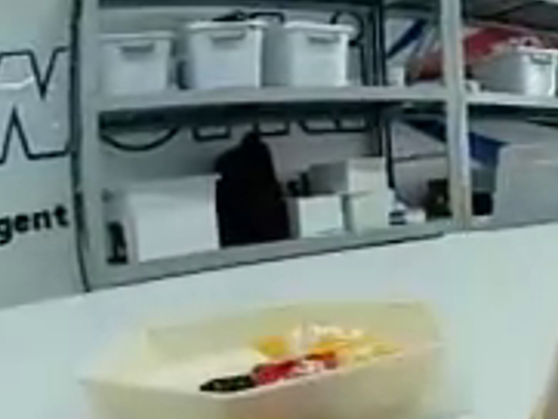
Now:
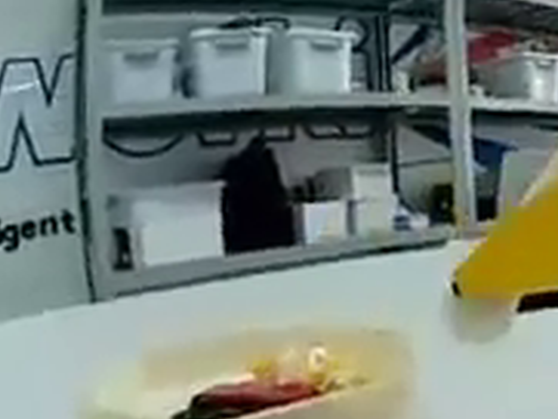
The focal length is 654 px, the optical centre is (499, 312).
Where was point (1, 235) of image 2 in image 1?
out of view
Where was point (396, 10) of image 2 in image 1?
[391, 5]
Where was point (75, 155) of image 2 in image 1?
[69, 149]
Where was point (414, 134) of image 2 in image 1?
[409, 128]
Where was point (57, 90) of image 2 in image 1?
[51, 84]
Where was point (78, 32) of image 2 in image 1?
[73, 25]
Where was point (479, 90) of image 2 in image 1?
[475, 86]
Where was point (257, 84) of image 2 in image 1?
[252, 78]
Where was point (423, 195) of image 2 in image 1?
[419, 190]
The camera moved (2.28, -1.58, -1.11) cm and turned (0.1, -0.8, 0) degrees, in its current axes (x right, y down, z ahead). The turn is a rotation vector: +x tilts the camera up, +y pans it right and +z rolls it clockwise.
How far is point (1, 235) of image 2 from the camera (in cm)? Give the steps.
Match in image 1: out of view, so can't triangulate
Depth ≈ 200.2 cm
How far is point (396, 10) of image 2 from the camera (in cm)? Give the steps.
Match in image 1: (391, 5)
Lens distortion: too large to triangulate
Depth ≈ 302.5 cm
